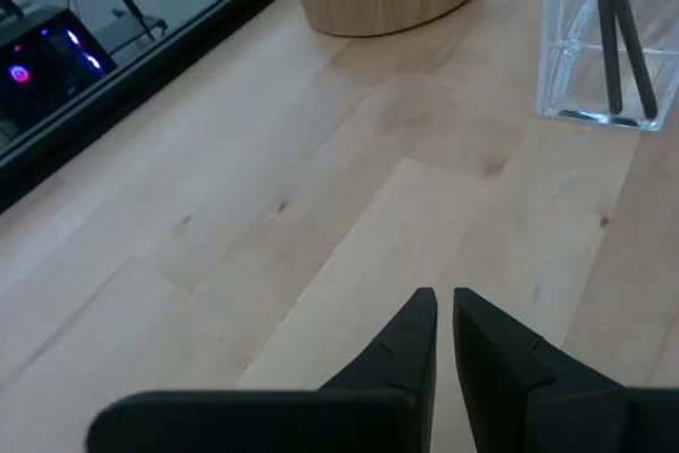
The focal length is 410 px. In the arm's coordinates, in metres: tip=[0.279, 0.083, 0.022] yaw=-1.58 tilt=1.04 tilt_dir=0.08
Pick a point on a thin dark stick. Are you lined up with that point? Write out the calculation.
Thin dark stick: at (650, 101)
Going straight down, the gripper lands at: (448, 357)
Offset right in the image ≈ 0.097 m
Offset up in the image ≈ 0.100 m
Image right, in the arm's axes = (cos(yaw), sin(yaw)) = (cos(-1.58), sin(-1.58)) = (-0.009, -1.000)
Image up, in the arm's axes = (-sin(yaw), cos(yaw)) = (1.000, -0.009)
Move = offset right · image right + offset up · image up = 0.097 · (-0.009, -1.000) + 0.100 · (1.000, -0.009) = (0.099, -0.098) m
Target = tip + move = (0.279, 0.083) + (0.099, -0.098) = (0.378, -0.015) m
Length of the move = √(0.099² + (-0.098)²) = 0.139 m
Lined up (within 0.02 m)? 0.139 ≥ 0.02, so no
